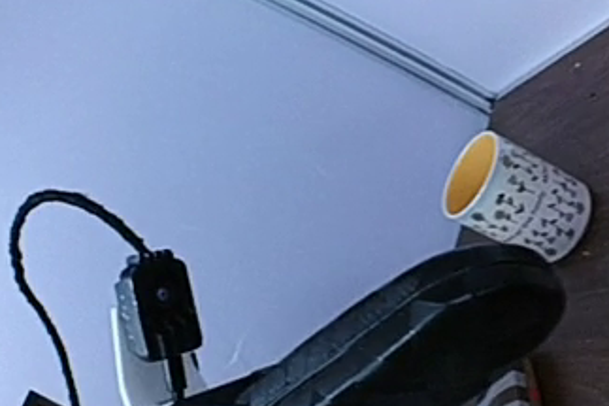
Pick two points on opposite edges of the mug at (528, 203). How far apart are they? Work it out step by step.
Actual size: about 14.1 cm
Edges: (453, 166), (583, 231)
Size in the image = sqrt((583 - 453)^2 + (231 - 166)^2) = 145 px
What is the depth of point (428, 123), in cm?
94.5
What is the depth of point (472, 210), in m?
0.56
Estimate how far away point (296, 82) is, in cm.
88.2
